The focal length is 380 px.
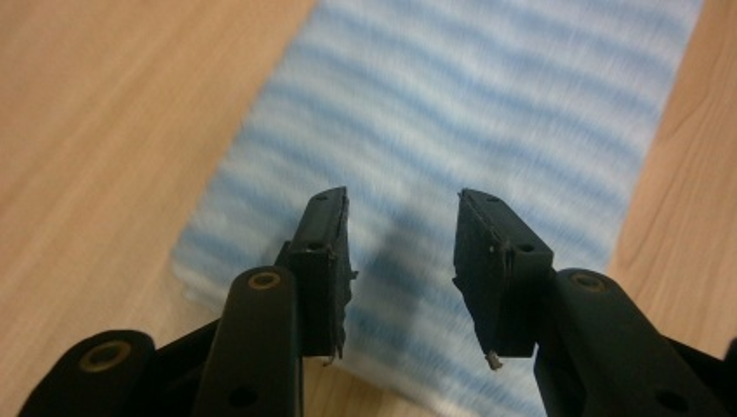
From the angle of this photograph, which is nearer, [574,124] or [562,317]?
[562,317]

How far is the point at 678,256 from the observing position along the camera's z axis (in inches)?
5.88

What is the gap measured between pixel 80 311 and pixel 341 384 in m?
0.101

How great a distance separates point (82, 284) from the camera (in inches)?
5.56

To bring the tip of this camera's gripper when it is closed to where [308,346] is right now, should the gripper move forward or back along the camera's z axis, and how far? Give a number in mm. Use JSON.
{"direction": "back", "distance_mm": 36}

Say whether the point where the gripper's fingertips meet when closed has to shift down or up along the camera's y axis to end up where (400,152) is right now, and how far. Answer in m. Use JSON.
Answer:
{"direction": "up", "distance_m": 0.031}

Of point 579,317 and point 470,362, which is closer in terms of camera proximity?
point 579,317

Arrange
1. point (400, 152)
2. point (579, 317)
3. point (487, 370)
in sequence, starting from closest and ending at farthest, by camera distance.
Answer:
1. point (579, 317)
2. point (487, 370)
3. point (400, 152)

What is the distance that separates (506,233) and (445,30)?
12.2 centimetres

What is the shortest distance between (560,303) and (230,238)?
0.119 m

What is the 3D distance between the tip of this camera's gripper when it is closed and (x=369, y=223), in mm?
36

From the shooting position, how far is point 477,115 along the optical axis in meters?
0.161

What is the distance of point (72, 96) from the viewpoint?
15.6 centimetres

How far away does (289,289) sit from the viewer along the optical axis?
0.228ft

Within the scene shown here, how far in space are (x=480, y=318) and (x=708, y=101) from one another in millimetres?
163

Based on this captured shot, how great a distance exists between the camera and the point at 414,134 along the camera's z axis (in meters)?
0.159

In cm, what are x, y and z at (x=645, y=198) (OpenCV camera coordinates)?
(11.4, -0.4, 15.4)

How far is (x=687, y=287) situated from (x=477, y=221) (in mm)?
118

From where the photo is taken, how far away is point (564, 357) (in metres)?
0.065

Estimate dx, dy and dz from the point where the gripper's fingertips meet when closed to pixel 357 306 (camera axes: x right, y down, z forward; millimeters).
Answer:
(-14, 29, 26)

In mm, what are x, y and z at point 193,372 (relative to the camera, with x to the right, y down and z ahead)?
(-30, 28, 64)

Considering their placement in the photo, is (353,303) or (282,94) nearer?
(353,303)

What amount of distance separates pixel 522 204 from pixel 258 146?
0.110 metres

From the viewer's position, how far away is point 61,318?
13.8cm

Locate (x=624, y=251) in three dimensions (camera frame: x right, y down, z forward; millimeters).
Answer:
(102, 17, 149)

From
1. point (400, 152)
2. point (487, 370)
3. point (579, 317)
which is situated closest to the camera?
point (579, 317)

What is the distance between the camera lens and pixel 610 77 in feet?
0.540
